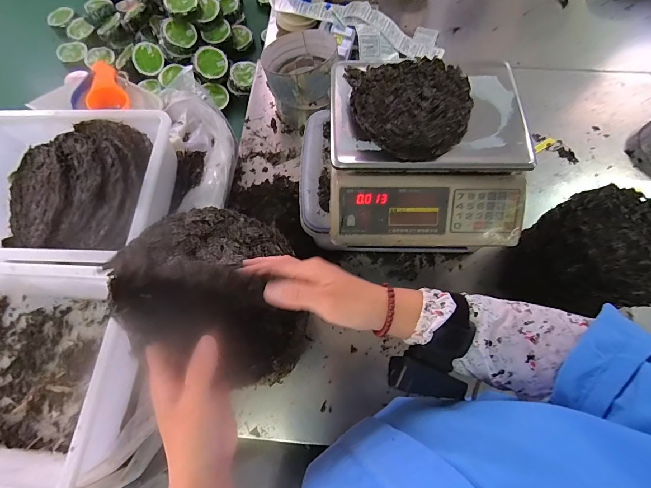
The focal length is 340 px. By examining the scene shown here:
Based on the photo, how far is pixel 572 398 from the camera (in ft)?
0.93

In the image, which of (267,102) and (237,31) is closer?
(267,102)

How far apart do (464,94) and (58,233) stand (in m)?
0.72

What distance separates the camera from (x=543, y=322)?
30.0 centimetres

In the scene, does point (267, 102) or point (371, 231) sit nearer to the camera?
point (371, 231)

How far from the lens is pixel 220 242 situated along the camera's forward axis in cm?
39.1

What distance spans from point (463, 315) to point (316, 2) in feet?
3.55

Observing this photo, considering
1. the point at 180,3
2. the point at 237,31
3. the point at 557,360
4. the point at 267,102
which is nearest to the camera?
the point at 557,360

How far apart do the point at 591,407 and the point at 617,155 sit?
40.28 inches

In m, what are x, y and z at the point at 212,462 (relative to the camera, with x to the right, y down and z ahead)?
(-0.090, 0.174, 0.268)

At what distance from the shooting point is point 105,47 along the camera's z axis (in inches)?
80.25

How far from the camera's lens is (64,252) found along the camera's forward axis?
0.51 meters

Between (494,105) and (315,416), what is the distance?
2.216 feet

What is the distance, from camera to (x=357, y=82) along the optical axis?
0.56m

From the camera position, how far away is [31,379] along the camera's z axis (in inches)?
21.00

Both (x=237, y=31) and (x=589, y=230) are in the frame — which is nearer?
(x=589, y=230)

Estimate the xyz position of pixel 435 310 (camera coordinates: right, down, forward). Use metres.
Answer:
(0.099, 0.060, 0.302)

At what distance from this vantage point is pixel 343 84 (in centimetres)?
59.5

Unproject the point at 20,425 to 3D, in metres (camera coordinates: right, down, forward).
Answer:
(-0.465, 0.277, 0.514)

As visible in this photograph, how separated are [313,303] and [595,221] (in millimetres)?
573

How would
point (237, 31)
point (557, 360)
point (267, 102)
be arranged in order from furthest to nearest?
point (237, 31)
point (267, 102)
point (557, 360)

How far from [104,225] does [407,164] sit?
1.647ft

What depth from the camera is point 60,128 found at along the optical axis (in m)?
0.65
